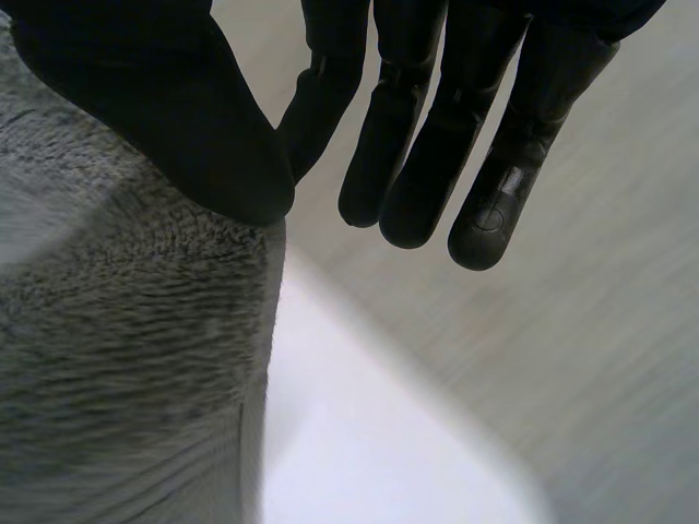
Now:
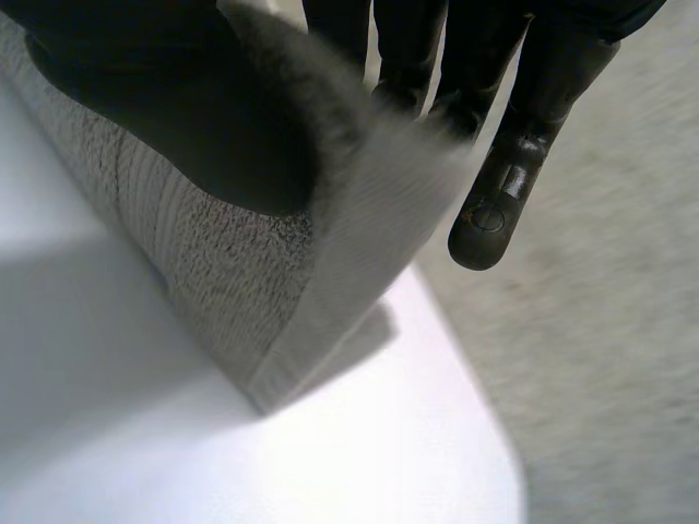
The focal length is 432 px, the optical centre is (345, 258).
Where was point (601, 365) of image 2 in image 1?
[551, 386]
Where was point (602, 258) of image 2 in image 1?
[516, 293]
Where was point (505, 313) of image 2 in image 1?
[454, 367]
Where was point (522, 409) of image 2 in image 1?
[501, 449]
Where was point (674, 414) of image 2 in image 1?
[625, 408]
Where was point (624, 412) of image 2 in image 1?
[586, 421]
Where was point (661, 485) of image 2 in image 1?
[640, 475]
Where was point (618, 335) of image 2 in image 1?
[555, 355]
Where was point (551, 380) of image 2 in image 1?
[515, 414]
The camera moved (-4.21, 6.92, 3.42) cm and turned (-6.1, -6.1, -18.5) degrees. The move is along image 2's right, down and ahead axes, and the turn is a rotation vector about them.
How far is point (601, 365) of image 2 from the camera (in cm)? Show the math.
Match in image 1: (551, 386)
Lens distortion: small
Without the rotation = (551, 386) rotated by (6.1, 6.1, 18.5) degrees = (555, 410)
Disparity in x = 555 - 601 = -46 px
Pixels from centre = 555 - 345 = 210 px
Depth = (focal length × move right - pixels from centre × move ahead) / disparity = (432 × (-4.21) - 210 × 3.42) / (-46) = (-1818.72 - 718.2) / (-46) = -2536.92 / (-46) = 55.2 cm
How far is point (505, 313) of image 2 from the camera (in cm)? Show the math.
Match in image 1: (454, 367)
Lens distortion: small
Without the rotation = (454, 367) rotated by (6.1, 6.1, 18.5) degrees = (467, 358)
Disparity in y = 358 - 313 = 45 px
Pixels from centre = 358 - 258 = 100 px
Depth = (focal length × move down - pixels from centre × move ahead) / disparity = (432 × 6.92 - 100 × 3.42) / 45 = (2989.44 - 342) / 45 = 2647.44 / 45 = 58.8 cm
